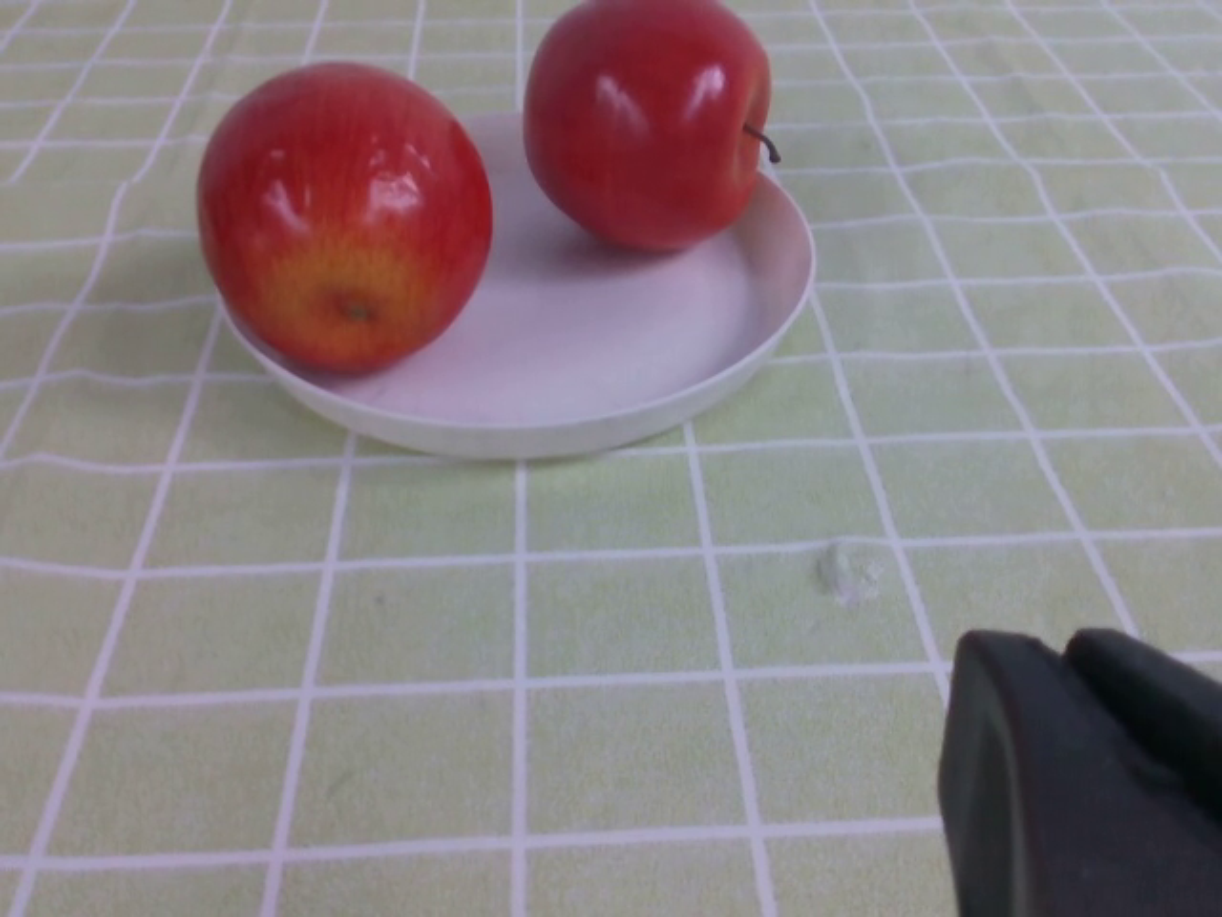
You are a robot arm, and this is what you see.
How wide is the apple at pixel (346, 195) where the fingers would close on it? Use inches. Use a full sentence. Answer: To grasp the apple at pixel (346, 195), the gripper must open about 3.2 inches.
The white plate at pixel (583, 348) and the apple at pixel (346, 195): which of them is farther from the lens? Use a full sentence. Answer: Measured from the camera, the farther of the white plate at pixel (583, 348) and the apple at pixel (346, 195) is the white plate.
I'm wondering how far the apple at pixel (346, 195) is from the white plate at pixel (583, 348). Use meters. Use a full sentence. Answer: The white plate at pixel (583, 348) and the apple at pixel (346, 195) sit about 0.093 meters from each other.
